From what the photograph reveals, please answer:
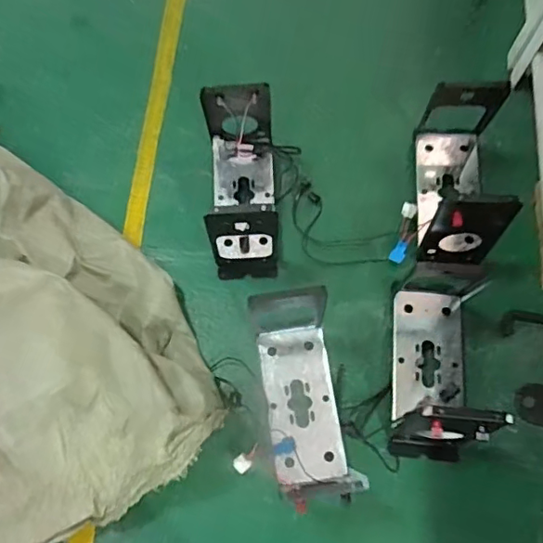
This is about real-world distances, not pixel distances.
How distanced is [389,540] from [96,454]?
1.917 ft

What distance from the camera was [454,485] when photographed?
1.211m

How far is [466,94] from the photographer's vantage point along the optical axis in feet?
3.655

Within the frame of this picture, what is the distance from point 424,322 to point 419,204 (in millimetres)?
271

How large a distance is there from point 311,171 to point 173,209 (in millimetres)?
348

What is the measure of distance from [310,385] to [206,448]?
246 mm

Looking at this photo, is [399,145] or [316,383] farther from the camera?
[399,145]

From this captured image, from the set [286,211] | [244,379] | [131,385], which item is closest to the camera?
[131,385]

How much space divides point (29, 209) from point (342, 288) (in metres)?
0.728

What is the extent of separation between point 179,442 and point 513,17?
1277 millimetres

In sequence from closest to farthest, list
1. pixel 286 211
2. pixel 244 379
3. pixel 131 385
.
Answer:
pixel 131 385 → pixel 244 379 → pixel 286 211

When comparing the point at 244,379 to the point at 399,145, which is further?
the point at 399,145

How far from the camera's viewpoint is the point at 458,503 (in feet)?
3.951

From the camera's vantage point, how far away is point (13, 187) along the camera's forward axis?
122.4 cm

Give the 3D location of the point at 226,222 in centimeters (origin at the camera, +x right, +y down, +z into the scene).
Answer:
(-8.5, -9.3, 105.0)

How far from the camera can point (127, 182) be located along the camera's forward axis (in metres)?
1.390

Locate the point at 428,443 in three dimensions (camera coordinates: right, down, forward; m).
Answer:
(0.296, 0.325, 1.059)

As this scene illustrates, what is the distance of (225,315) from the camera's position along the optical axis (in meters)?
1.239

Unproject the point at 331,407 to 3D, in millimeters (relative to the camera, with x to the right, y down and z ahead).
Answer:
(121, 273, 1122)

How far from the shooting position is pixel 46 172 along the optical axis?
1359 mm

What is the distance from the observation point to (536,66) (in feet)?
4.172

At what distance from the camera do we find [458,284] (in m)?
1.169
